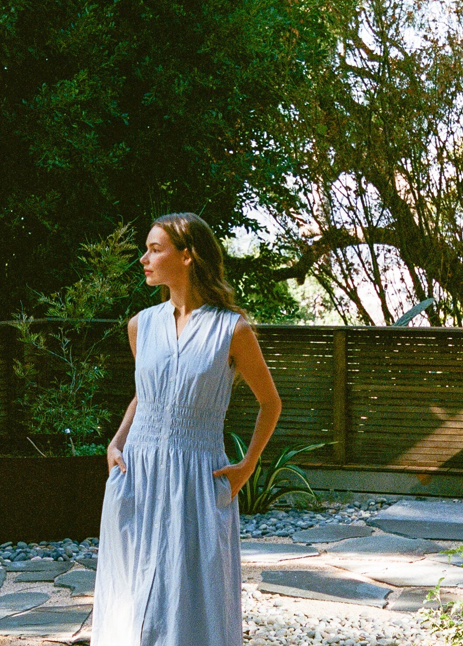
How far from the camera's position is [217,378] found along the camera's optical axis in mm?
3363

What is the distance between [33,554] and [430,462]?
129 inches

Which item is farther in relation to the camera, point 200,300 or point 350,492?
point 350,492

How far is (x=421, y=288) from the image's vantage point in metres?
11.9

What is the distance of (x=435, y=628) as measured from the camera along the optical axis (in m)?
4.60

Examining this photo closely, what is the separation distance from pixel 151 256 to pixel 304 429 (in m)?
5.77

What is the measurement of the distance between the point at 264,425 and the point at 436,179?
8.32 meters

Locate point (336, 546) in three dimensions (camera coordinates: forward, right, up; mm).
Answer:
(6872, 610, -1305)

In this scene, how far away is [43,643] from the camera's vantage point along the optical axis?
4.91 m

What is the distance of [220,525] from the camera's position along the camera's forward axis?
3.31m

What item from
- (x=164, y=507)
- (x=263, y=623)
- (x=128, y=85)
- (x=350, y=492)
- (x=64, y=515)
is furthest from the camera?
(x=128, y=85)

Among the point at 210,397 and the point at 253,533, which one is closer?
the point at 210,397

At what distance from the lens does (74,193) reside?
978 centimetres

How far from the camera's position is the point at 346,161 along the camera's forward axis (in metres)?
11.4

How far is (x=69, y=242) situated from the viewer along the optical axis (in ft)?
32.3

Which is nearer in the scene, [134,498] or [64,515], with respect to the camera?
[134,498]

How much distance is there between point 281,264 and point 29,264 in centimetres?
453

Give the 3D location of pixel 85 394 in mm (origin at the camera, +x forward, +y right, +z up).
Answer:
(8074, -1011, -495)

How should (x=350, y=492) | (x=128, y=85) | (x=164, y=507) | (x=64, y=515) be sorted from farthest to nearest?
(x=128, y=85) > (x=350, y=492) > (x=64, y=515) > (x=164, y=507)

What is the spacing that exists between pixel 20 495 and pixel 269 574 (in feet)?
5.56

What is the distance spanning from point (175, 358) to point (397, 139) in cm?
826

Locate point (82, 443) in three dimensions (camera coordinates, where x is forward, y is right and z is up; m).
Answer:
(8.02, -1.02, -0.82)

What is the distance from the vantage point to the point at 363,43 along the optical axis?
11.8 m
